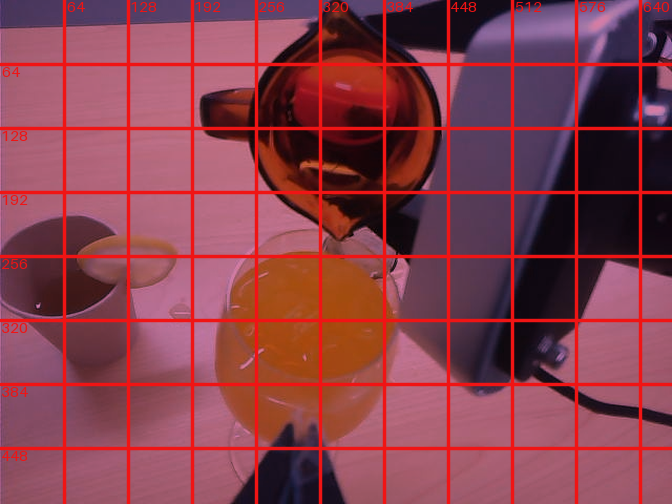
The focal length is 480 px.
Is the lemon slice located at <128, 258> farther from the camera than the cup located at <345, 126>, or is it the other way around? The lemon slice.
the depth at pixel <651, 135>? 0.077 metres.
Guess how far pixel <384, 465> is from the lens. 0.336 metres.
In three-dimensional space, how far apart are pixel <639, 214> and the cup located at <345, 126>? 0.094 metres.
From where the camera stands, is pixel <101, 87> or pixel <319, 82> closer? Pixel <319, 82>.
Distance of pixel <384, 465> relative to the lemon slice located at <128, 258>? 0.220 metres.
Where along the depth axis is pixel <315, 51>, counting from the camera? 0.139 metres.
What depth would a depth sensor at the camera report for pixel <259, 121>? 0.142 metres.
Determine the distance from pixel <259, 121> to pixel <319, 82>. 0.022 metres.
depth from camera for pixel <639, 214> 0.145 metres.
